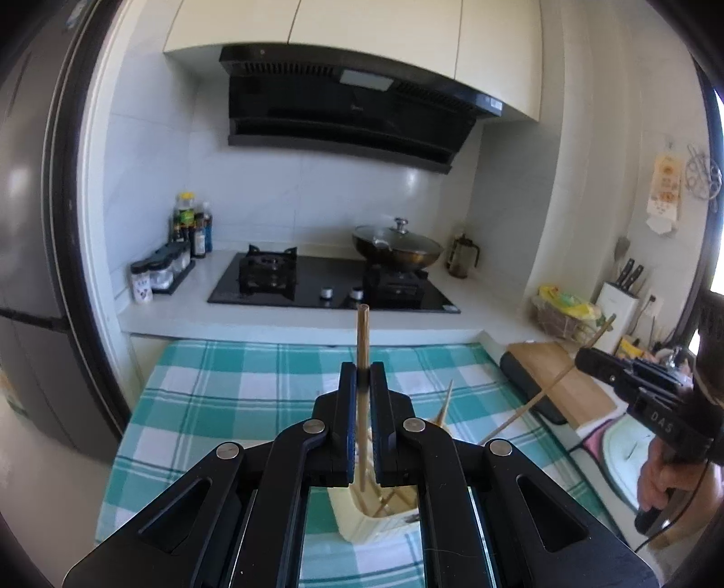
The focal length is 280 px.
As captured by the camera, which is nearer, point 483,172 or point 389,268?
point 389,268

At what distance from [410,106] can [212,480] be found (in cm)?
105.2

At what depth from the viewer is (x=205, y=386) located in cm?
48.3

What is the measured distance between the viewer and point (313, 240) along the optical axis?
3.747ft

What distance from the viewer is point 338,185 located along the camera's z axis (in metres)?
1.062

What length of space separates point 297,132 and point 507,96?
29.40 inches

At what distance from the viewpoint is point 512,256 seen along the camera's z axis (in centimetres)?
93.1

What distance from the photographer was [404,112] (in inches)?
32.05

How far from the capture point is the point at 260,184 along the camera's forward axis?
99.0cm

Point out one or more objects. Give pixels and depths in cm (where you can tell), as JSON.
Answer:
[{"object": "cream utensil holder", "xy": [362, 524], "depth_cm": 22.9}, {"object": "wooden chopstick", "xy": [362, 334]}, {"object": "lidded wok", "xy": [396, 246], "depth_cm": 81.0}, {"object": "gas hob", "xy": [326, 284]}, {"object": "teal checked tablecloth", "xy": [235, 388], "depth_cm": 50.1}]

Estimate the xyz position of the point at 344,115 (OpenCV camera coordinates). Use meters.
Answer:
(-0.053, -0.629, 0.806)

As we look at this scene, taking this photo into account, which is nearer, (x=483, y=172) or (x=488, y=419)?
(x=488, y=419)

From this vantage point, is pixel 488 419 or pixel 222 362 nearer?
pixel 488 419

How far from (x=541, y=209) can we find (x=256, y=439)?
1.036m

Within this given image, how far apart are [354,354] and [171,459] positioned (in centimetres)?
47.0

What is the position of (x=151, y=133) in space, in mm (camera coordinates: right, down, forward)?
(-605, -484, 534)

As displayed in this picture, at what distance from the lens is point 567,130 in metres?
0.625

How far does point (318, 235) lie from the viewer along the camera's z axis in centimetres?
113.6
